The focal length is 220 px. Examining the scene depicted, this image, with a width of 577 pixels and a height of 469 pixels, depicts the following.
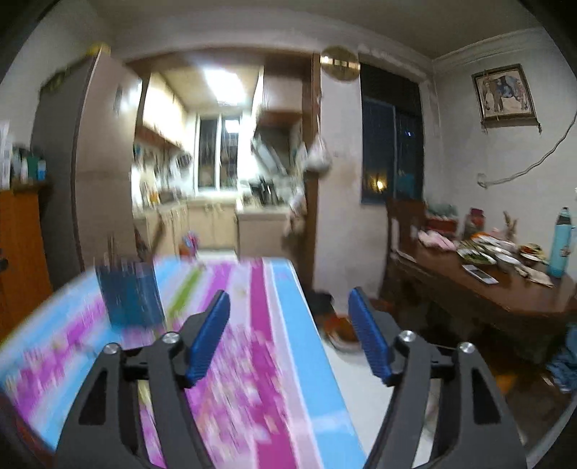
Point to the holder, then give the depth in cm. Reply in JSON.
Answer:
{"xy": [132, 294], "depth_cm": 33.6}

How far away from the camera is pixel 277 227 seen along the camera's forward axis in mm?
1852

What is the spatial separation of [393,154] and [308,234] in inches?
42.13

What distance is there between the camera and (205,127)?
321.9cm

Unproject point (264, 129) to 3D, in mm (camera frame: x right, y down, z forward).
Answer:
(-286, -1202, 2220)

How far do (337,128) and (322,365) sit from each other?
1.583m

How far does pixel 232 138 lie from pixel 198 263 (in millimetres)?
3246

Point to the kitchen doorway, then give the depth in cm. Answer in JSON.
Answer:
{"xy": [216, 180], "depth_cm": 349.7}

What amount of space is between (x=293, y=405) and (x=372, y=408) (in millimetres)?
922

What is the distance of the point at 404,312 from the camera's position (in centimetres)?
163.4

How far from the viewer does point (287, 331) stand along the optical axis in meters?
0.429

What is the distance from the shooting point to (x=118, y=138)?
91.9 cm

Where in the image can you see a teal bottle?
(561, 242)

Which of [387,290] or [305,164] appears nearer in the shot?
[305,164]

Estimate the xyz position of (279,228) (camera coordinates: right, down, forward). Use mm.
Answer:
(-90, -87, 1858)

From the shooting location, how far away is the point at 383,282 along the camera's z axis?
73.10 inches

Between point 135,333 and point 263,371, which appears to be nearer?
point 263,371

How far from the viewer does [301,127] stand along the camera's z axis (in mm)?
1739

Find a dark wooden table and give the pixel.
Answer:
(505, 289)

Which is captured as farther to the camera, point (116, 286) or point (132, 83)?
point (132, 83)

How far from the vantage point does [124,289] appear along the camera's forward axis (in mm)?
330
